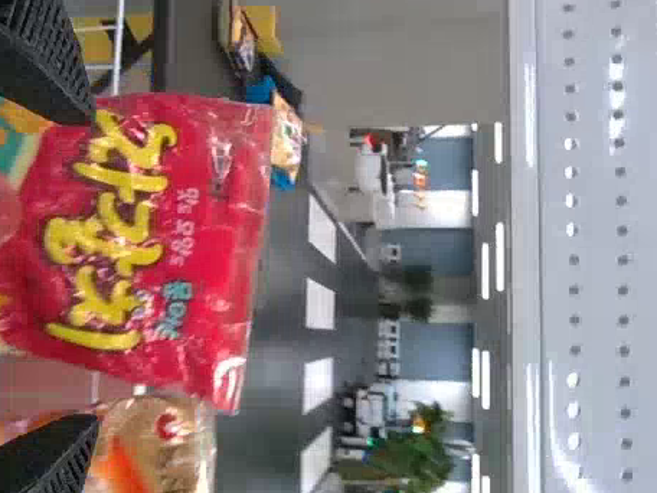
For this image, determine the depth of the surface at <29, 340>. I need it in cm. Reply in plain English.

The surface at <29, 340> appears at a camera distance of 27.8 centimetres.

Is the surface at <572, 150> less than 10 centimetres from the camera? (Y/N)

N.

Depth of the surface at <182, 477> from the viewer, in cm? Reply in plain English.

The surface at <182, 477> appears at a camera distance of 29.6 centimetres.

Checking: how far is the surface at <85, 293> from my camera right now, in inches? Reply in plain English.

The surface at <85, 293> is at a depth of 11.0 inches.

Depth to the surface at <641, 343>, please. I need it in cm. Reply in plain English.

Measured from the camera, the surface at <641, 343> is 29.6 centimetres away.

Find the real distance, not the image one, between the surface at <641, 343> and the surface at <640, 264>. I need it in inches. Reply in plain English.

distance from the surface at <641, 343> to the surface at <640, 264> is roughly 1.7 inches

